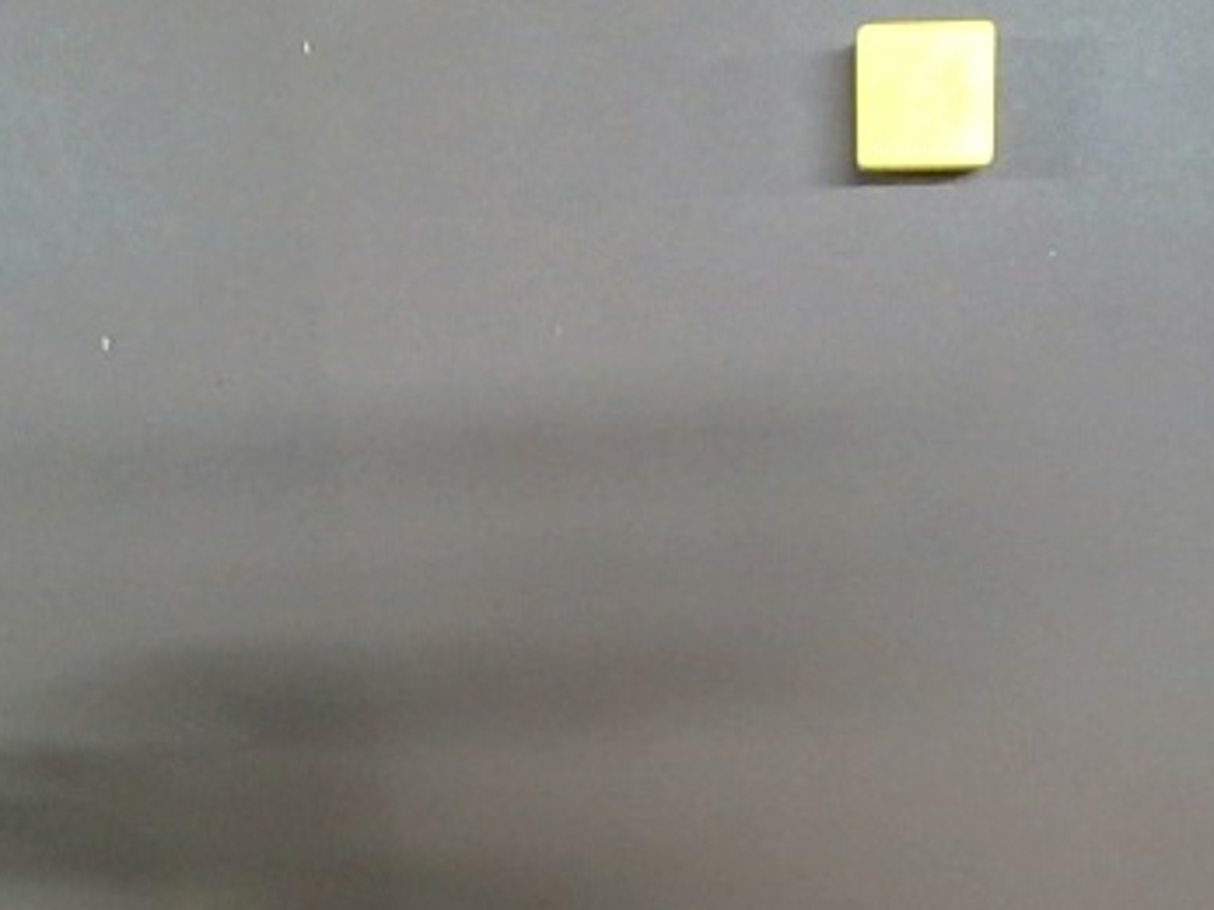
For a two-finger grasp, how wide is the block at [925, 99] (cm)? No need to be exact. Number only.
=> 5
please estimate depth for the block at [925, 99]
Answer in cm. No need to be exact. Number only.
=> 49
